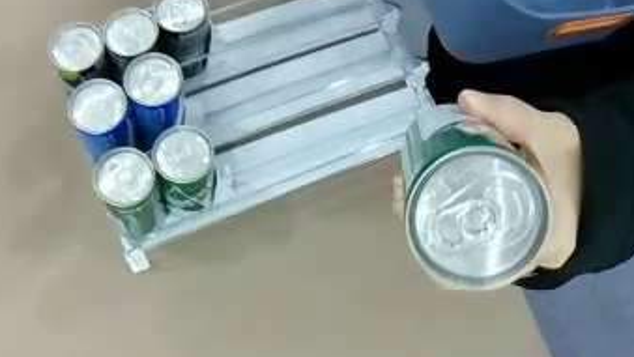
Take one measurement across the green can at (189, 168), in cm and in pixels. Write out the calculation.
Real span ≈ 4.9 cm
Edge pixels: (156, 168), (214, 168)
Span in pixels = 214 − 156 = 58 px
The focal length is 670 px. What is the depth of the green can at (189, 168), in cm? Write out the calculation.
Distance from the camera = focal length × real span ÷ span in pixels = 670 × 4.9 ÷ 58 = 56.6 cm
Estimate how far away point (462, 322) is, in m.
0.705
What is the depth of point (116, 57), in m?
0.591
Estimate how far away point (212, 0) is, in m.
0.748
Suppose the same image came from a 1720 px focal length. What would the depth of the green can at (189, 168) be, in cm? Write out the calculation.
Distance from the camera = focal length × real span ÷ span in pixels = 1720 × 4.9 ÷ 58 = 145.3 cm
